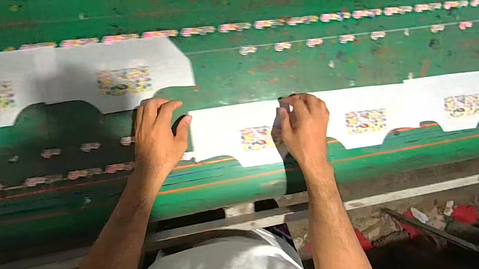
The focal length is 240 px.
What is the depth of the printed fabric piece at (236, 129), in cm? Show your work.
Edges: (192, 149), (284, 149)
Real size ≈ 19.7 cm
Size in pixels = 284 - 192 = 92 px
Depth = focal length * real size / size in pixels = 240 * 19.7 / 92 = 51.4 cm
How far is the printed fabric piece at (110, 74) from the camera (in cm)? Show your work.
Edges: (43, 85), (192, 67)
Real size ≈ 29.3 cm
Size in pixels = sqrt((192 - 43)^2 + (85 - 67)^2) = 150 px
Depth = focal length * real size / size in pixels = 240 * 29.3 / 150 = 46.9 cm
